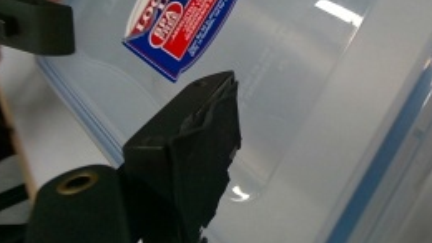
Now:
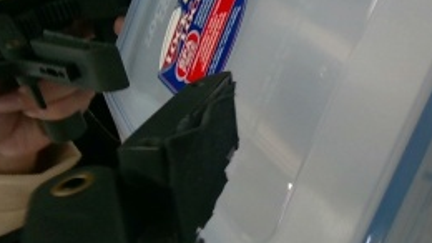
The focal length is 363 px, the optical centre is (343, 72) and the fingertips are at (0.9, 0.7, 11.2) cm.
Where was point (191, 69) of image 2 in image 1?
[171, 37]
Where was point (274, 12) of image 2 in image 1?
out of view
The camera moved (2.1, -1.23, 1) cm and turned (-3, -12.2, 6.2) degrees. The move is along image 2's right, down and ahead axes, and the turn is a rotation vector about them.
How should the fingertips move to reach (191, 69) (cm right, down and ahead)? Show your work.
In image 1: (171, 37)
Lens distortion: small
Without the rotation = (171, 37) rotated by (3, 12.2, -6.2) degrees = (254, 34)
Parallax in x = 254 - 191 = 63 px
Pixels from centre = 254 - 343 = -89 px
Depth = (focal length · move right - pixels from centre · move ahead) / parallax = (363 · 2.1 - (-89) · 1) / 63 = (762.3 - (-89)) / 63 = 851.3 / 63 = 13.5 cm
Right of the camera = (x - centre x) · depth / focal length = (191 - 343) · 13.5 / 363 = -5.7 cm
Down from the camera = (y - centre y) · depth / focal length = (69 - 72) · 13.5 / 363 = -0.1 cm
From the fingertips = (right, down, depth) - fingertips = (-5.7, -0.1, 13.5) - (0.9, 0.7, 11.2) = (-6.6, -0.8, 2.3) cm
Is that point where the fingertips would close? no
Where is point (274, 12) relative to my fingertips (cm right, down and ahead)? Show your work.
In image 1: out of view, so can't triangulate
Depth by eye ≈ 11.0 cm
Right of the camera = (x - centre x) · depth / focal length = (274 - 343) · 11.0 / 363 = -2.1 cm
Down from the camera = (y - centre y) · depth / focal length = (12 - 72) · 11.0 / 363 = -1.8 cm
From the fingertips = (right, down, depth) - fingertips = (-2.1, -1.8, 11.0) - (0.9, 0.7, 11.2) = (-3.0, -2.5, -0.2) cm
Is that point where the fingertips would close? no
